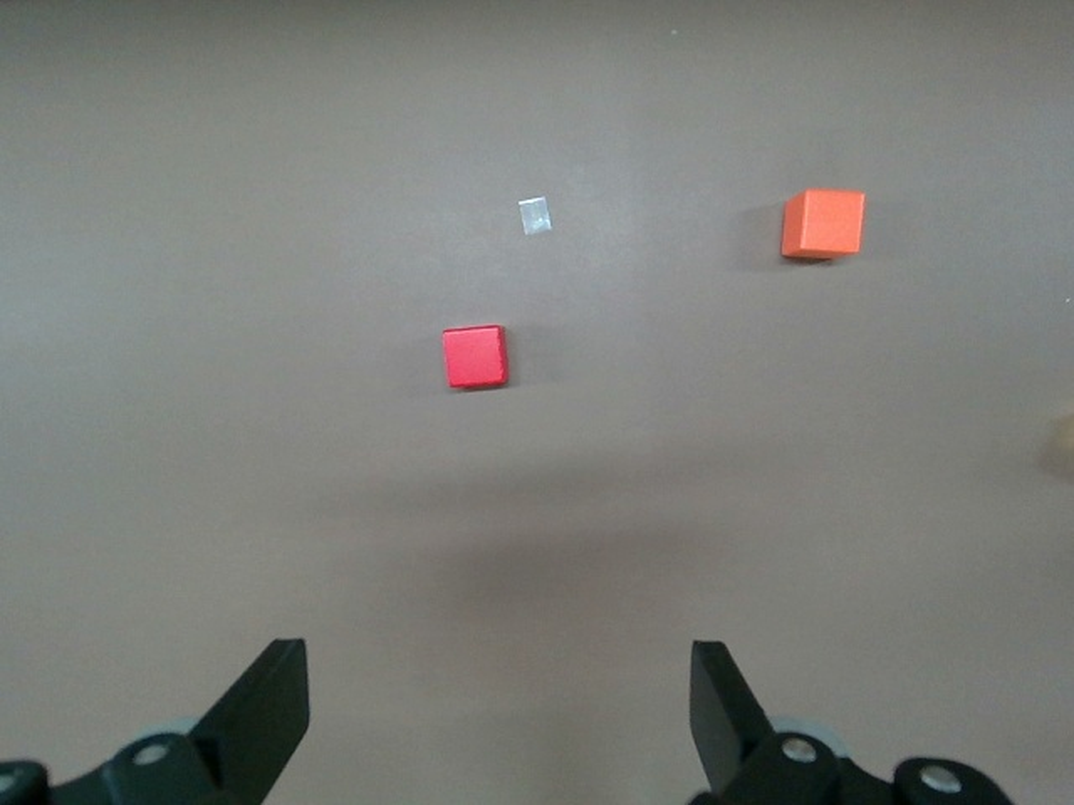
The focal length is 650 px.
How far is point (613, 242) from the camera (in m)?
0.582
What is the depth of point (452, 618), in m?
0.631
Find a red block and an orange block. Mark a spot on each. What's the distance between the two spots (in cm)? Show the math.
Red block: at (475, 351), depth ≈ 55.0 cm
Orange block: at (823, 218), depth ≈ 53.2 cm
Offset in the image plane ≈ 30.7 cm
Depth offset = 55.0 - 53.2 = 1.8 cm
Distance = √(offset in the image plane² + depth offset²) = √(30.7² + 1.8²) = 30.8 cm
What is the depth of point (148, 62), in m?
0.567
